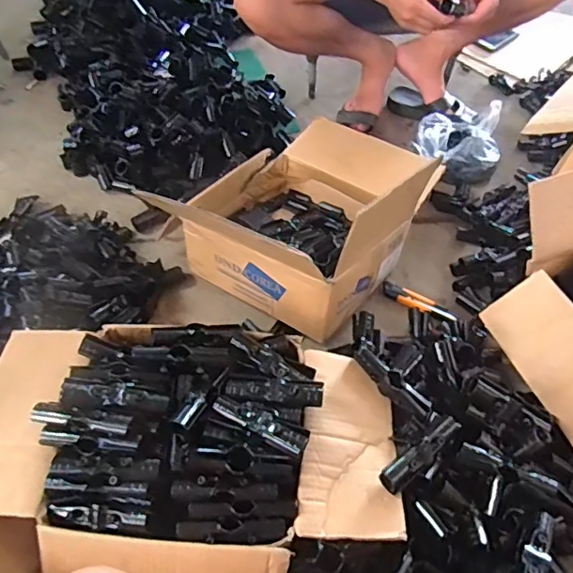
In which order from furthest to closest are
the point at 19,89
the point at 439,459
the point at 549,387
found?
1. the point at 19,89
2. the point at 549,387
3. the point at 439,459

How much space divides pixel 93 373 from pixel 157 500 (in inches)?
7.93

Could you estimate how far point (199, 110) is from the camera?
1.181 m

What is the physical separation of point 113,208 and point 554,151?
107.3 cm

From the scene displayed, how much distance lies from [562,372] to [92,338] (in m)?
0.730

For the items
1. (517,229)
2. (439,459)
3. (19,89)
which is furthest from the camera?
(19,89)

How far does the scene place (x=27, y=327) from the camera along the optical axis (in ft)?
2.762

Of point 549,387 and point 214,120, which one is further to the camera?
point 214,120

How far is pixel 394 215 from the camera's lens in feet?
2.971

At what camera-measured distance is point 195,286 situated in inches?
41.31

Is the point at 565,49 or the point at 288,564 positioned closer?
the point at 288,564

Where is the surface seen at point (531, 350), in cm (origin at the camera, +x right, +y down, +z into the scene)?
(40.5, 10.7, 88.4)

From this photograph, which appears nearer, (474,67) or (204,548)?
(204,548)

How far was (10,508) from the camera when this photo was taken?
0.657 m

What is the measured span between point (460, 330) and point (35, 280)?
0.730 m

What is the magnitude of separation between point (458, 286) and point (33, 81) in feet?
4.006

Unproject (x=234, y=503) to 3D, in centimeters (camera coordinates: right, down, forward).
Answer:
(-6.3, 26.3, 65.2)

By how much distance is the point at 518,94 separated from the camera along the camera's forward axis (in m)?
1.507

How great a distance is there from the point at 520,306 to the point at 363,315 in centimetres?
26.5

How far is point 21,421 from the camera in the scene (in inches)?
27.72

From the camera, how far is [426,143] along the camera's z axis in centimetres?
126.5

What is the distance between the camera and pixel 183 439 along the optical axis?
69.9 cm

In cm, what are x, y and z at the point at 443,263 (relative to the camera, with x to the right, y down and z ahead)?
(32.1, -4.7, 109.3)
